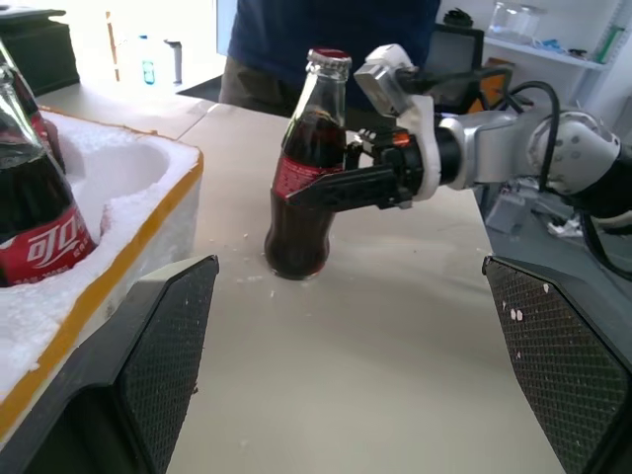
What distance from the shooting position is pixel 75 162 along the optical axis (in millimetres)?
264

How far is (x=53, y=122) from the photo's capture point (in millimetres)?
270

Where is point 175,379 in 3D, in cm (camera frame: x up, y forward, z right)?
(-2.7, 7.4, -2.6)

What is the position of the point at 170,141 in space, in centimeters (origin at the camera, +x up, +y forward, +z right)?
(7.0, 27.8, -10.3)

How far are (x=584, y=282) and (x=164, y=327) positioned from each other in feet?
0.261

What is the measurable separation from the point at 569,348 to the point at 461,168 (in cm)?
26.7

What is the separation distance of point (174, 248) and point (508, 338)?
0.230 m

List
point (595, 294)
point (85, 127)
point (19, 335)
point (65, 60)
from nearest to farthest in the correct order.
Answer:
point (595, 294) < point (19, 335) < point (85, 127) < point (65, 60)

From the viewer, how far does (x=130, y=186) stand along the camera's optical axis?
267 millimetres

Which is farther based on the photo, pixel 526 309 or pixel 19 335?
pixel 19 335

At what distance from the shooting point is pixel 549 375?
7.5cm

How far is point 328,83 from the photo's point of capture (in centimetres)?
25.3

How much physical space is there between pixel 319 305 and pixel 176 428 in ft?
0.801

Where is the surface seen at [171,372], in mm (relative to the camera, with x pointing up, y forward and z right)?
(-25, 72, -27)

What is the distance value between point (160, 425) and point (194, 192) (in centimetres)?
22.5

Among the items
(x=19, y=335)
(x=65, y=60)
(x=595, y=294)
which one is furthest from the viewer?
(x=65, y=60)

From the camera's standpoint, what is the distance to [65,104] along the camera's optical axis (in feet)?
1.826

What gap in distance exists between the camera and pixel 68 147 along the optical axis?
0.864ft

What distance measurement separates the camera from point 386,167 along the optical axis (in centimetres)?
27.8

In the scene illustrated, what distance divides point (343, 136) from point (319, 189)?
0.040 meters

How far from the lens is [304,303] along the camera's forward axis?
12.41 inches

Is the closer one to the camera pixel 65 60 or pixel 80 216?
pixel 80 216
